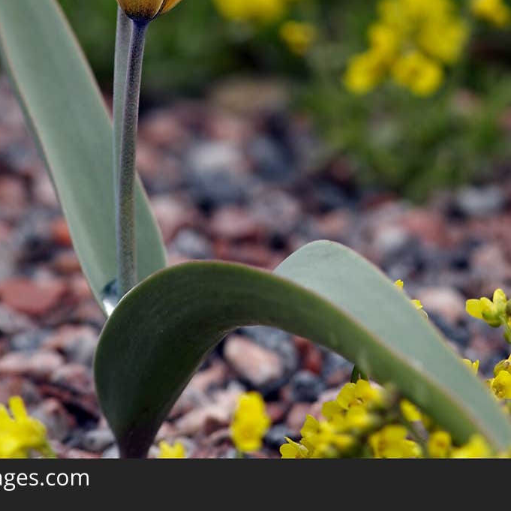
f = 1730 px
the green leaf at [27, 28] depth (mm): 375
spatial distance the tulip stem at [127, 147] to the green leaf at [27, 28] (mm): 64
